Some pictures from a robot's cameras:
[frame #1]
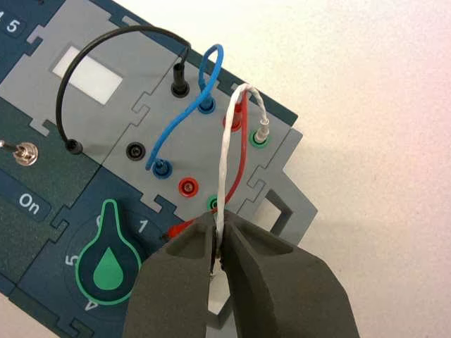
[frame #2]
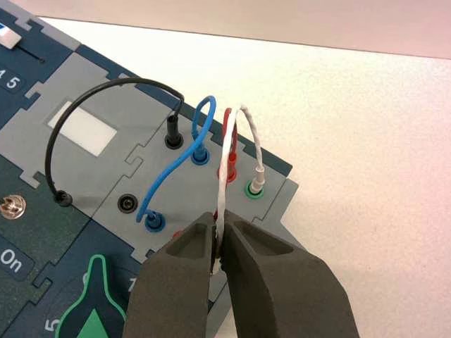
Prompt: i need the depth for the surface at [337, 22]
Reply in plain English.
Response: Estimated at 33.6 cm.

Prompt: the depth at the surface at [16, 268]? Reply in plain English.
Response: Approximately 18.4 cm.

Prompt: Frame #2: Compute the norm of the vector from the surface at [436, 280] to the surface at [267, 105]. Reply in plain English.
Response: About 23.6 cm, straight-line.

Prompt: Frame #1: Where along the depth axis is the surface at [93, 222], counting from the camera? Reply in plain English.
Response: Roughly 20.2 cm.

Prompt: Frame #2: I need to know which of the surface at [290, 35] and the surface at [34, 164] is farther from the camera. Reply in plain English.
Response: The surface at [290, 35], by depth.

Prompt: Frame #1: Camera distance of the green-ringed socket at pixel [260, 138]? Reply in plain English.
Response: It's about 21.2 cm away.

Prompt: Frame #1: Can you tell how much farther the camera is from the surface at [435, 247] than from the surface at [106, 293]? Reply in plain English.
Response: 13.6 cm behind.

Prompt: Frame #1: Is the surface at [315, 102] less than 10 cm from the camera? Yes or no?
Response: no

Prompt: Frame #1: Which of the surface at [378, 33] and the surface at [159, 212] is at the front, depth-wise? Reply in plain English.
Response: The surface at [159, 212] is nearer the lens.

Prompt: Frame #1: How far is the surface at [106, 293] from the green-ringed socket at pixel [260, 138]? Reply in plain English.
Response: Looks like 14.2 cm.

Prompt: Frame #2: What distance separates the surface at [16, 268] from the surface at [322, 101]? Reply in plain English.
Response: About 32.7 cm.

